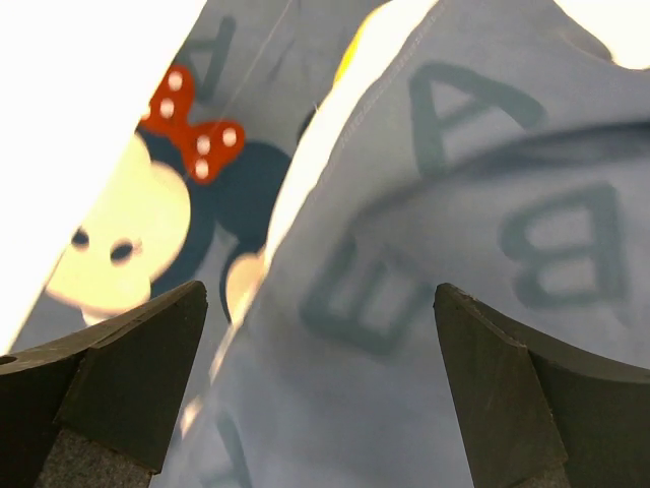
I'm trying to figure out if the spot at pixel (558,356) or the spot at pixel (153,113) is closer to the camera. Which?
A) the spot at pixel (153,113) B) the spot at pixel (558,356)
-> B)
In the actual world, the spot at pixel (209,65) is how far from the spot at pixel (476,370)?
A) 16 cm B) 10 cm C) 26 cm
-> C)
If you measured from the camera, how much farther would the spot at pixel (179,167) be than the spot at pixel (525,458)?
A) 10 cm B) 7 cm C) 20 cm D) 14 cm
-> C)
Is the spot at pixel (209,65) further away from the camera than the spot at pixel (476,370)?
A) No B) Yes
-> B)
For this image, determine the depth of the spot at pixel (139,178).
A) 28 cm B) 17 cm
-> A)
